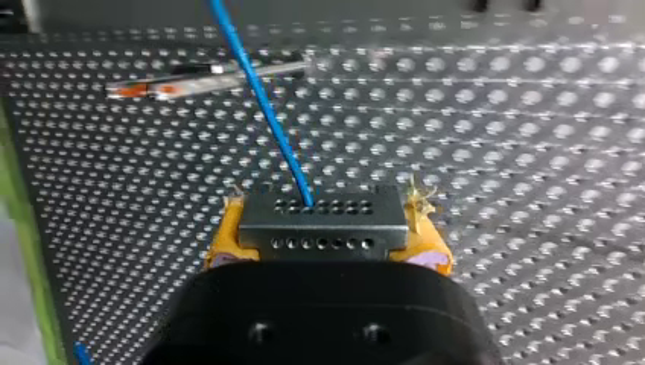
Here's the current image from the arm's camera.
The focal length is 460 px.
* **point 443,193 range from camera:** 358 millimeters
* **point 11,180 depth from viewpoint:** 548 millimeters
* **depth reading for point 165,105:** 416 millimeters
